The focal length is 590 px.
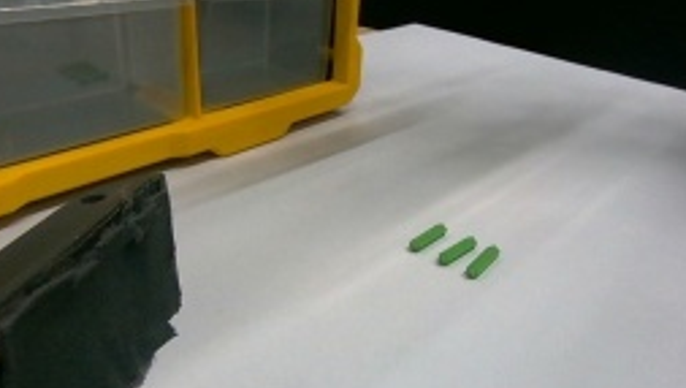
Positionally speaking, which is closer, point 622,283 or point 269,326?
point 269,326

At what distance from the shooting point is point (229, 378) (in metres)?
0.21

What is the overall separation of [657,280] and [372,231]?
144mm

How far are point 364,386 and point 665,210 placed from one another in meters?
0.24

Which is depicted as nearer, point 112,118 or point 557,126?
point 112,118

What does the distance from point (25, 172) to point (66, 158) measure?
0.066 ft

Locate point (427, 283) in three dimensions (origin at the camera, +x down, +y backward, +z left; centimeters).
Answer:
(4.1, -26.7, -3.9)

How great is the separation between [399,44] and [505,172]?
30.2 cm

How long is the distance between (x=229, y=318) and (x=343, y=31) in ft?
0.80

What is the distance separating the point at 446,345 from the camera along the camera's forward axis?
232 mm

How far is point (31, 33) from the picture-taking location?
0.905 ft

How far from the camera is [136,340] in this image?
8.5 centimetres

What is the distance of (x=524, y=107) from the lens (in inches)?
19.24

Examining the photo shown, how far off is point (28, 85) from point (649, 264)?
0.31m

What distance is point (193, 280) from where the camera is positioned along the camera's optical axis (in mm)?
261

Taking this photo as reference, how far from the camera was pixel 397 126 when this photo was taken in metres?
0.43

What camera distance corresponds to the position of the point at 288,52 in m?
0.40

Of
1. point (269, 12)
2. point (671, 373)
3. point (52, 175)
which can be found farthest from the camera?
point (269, 12)

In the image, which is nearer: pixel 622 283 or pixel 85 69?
pixel 622 283

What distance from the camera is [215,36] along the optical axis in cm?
34.9

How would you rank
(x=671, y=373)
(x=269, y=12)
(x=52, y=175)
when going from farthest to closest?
(x=269, y=12) → (x=52, y=175) → (x=671, y=373)

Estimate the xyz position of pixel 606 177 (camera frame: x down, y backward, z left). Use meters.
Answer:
(-0.011, -0.377, -0.176)

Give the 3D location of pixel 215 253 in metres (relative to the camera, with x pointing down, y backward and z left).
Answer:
(0.027, -0.281, 0.058)
